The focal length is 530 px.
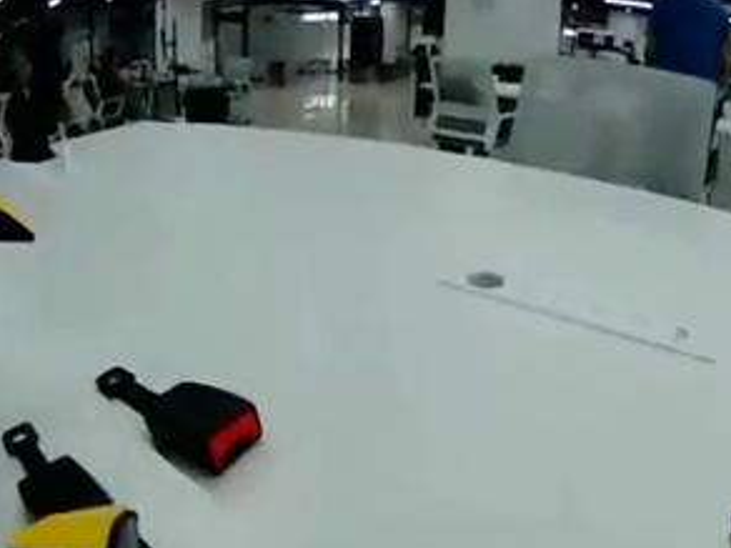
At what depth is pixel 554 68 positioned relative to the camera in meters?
1.115

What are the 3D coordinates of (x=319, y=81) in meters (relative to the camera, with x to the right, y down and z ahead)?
(-0.578, -2.283, 5.966)

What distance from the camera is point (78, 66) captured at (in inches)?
207.35

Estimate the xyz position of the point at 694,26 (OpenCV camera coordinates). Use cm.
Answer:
(166.9, -131.1, 212.5)

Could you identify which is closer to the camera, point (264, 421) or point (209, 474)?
point (209, 474)

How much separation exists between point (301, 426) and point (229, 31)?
6.795 meters

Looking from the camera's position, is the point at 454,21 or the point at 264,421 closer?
the point at 264,421

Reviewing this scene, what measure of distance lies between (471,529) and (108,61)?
6.322 m

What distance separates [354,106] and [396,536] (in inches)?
222.41

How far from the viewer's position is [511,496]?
0.285 metres

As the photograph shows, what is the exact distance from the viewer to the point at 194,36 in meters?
6.010

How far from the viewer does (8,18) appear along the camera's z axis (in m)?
4.872

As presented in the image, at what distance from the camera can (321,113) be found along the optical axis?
5414 millimetres

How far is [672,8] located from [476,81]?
1.305 m

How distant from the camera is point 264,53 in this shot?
6.147 metres

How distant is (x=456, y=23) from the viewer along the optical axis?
5.435 m

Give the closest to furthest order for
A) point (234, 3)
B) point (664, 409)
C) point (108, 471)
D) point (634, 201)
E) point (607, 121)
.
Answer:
point (108, 471) < point (664, 409) < point (634, 201) < point (607, 121) < point (234, 3)

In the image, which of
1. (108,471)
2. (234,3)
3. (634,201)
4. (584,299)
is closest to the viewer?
(108,471)

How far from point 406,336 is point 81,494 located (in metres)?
0.297

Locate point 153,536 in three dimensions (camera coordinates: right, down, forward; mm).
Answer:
(-123, 147, 256)

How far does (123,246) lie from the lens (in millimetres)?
659

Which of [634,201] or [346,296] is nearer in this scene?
[346,296]

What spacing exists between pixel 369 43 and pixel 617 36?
2.954 meters
